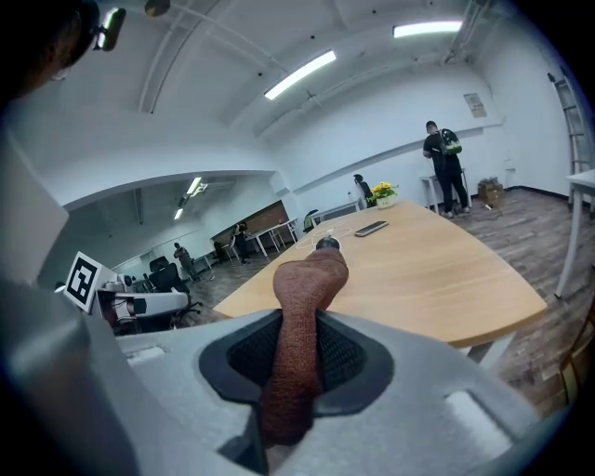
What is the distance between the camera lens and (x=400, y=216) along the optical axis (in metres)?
0.61

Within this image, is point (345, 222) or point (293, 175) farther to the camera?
point (293, 175)

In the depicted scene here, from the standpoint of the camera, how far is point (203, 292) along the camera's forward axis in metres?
3.04

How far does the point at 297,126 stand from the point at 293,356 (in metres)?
4.00

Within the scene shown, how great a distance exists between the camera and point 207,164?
1952 millimetres

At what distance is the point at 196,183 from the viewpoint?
3312 millimetres

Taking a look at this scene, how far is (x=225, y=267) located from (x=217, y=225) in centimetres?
194.9

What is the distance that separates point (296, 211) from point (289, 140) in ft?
6.10

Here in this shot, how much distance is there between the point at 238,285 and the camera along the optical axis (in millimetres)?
2678

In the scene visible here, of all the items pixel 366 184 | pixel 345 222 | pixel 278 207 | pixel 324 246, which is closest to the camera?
pixel 324 246

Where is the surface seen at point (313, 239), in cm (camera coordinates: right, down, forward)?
(8.6, 0.5, 85.2)

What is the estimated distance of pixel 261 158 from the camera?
3025 millimetres

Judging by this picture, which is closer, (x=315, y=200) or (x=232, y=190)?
(x=315, y=200)

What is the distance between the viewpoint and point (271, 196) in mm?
4053

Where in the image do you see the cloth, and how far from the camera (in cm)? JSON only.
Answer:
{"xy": [300, 325], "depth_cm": 8.7}

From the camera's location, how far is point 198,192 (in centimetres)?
400.9

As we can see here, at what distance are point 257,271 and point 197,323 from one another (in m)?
1.68

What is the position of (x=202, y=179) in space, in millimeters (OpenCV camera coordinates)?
(-2898, -1752, 3515)
